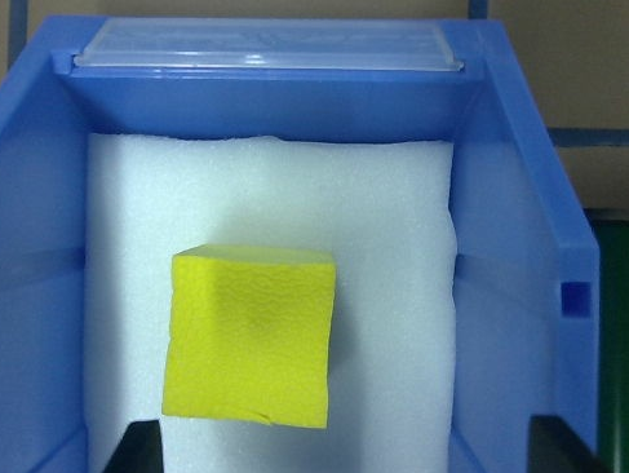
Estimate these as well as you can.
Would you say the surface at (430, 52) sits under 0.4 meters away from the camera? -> Yes
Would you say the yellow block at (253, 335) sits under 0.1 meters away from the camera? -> No
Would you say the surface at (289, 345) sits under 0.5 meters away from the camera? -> Yes
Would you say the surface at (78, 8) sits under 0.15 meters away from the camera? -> No
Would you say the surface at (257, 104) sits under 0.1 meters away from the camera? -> No
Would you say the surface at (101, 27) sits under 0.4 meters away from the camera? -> Yes
